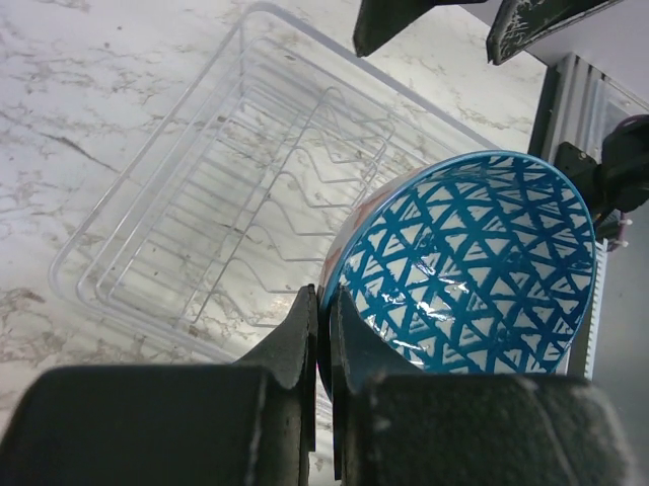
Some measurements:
The camera depth at the spot at pixel (436, 38) is 592mm.
From the lens, the spot at pixel (187, 233) is about 394mm away.
Between the spot at pixel (127, 43) and the spot at pixel (86, 290), the nearer to the camera turns out to be the spot at pixel (86, 290).
The range from the camera to the spot at pixel (111, 141) is 395mm.
